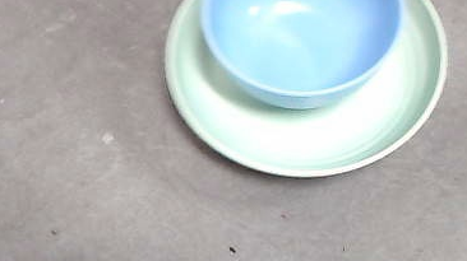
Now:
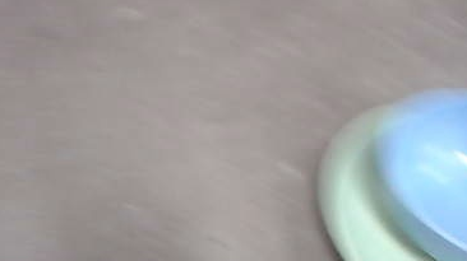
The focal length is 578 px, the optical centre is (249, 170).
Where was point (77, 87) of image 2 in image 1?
out of view
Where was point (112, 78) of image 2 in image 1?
out of view
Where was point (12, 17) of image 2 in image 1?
out of view
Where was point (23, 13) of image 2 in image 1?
out of view
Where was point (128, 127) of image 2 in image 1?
out of view
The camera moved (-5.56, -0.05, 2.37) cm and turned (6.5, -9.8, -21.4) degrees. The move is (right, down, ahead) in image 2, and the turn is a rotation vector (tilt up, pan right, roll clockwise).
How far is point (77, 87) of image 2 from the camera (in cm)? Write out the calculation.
Match in image 1: out of view, so can't triangulate
Depth ≈ 47.6 cm
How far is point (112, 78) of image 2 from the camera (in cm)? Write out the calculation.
Match in image 1: out of view, so can't triangulate
Depth ≈ 48.6 cm
